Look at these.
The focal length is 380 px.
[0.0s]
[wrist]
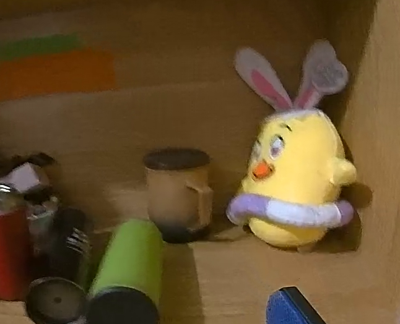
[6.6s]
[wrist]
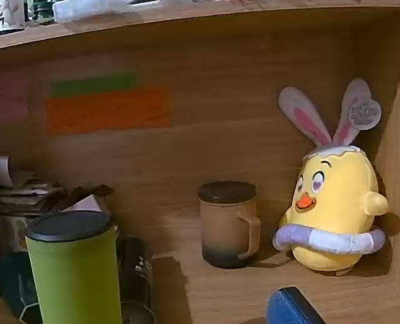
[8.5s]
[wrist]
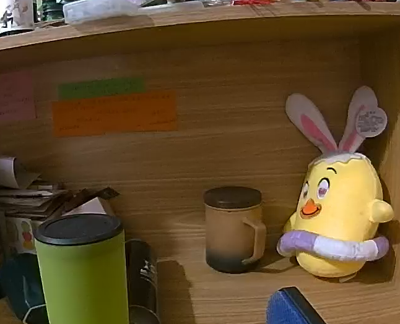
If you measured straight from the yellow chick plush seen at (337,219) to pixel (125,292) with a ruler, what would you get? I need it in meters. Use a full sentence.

The straight-line distance between the yellow chick plush seen at (337,219) and pixel (125,292) is 0.326 m.

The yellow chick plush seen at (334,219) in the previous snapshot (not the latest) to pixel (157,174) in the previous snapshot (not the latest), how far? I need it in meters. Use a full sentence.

The direct distance between the yellow chick plush seen at (334,219) in the previous snapshot (not the latest) and pixel (157,174) in the previous snapshot (not the latest) works out to 0.298 m.

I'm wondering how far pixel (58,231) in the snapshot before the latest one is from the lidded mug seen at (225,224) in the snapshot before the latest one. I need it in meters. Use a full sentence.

Measured in 3D, the distance from the lidded mug seen at (225,224) in the snapshot before the latest one to pixel (58,231) in the snapshot before the latest one is 0.336 m.

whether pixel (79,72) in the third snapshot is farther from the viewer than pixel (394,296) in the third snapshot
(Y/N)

Y

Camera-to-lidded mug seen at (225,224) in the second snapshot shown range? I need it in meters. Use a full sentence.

The z-distance from the camera to the lidded mug seen at (225,224) in the second snapshot shown is 0.550 m.

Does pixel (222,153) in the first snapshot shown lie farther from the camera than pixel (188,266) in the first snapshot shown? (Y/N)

Y

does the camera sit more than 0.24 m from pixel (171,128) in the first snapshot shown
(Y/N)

Y

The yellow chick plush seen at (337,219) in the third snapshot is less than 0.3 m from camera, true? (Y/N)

N

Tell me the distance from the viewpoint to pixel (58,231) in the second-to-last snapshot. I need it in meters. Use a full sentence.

The camera sees pixel (58,231) in the second-to-last snapshot at a depth of 0.244 m.

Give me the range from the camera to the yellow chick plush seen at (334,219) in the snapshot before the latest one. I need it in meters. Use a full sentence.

Along the camera's viewing axis, the yellow chick plush seen at (334,219) in the snapshot before the latest one is 0.484 m out.

